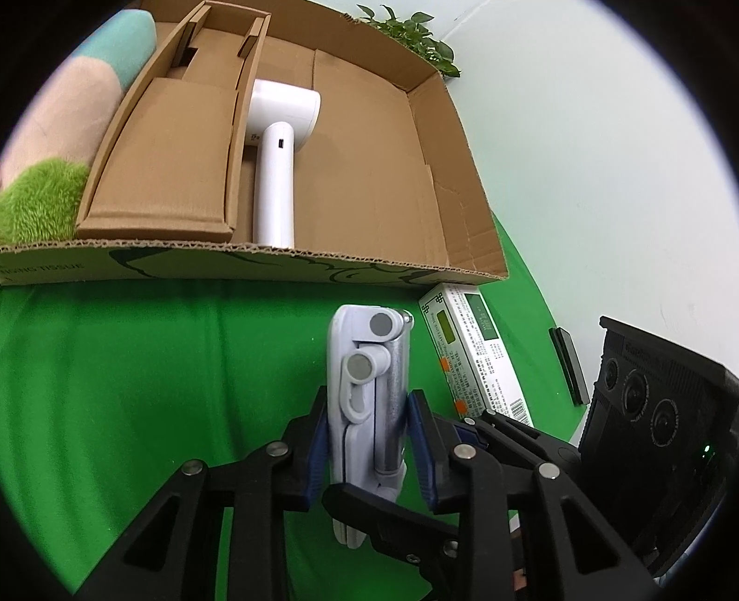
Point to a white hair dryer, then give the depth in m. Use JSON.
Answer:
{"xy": [275, 156], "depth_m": 0.170}

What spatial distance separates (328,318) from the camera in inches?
8.21

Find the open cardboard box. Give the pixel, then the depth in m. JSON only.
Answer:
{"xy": [461, 194], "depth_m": 0.316}

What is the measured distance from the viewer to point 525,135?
61.2cm

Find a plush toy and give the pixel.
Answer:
(67, 128)

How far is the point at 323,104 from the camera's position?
26.4 centimetres

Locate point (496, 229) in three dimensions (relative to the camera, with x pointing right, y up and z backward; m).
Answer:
(0.138, 0.079, -0.284)

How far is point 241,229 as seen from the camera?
17.3cm

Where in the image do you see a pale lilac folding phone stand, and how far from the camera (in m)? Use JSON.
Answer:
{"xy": [363, 394], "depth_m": 0.101}

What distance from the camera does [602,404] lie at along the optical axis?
0.105 m

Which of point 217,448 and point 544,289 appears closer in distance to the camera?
point 217,448

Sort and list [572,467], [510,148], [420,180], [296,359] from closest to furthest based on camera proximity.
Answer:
[572,467], [296,359], [420,180], [510,148]

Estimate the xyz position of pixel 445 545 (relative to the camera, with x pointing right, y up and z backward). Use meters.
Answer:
(0.025, -0.080, -0.066)

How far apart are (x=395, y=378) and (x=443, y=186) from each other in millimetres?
301

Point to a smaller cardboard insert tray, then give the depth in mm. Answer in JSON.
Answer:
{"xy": [165, 147], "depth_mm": 106}

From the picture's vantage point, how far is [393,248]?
273 millimetres

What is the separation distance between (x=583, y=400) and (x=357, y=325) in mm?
541

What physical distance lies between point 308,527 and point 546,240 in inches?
28.10

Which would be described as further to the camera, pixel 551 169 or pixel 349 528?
pixel 551 169

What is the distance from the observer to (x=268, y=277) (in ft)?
0.595

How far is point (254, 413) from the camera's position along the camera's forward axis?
143mm

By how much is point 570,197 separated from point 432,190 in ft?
1.489

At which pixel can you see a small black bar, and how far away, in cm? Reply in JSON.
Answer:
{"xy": [568, 365], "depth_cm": 44.6}
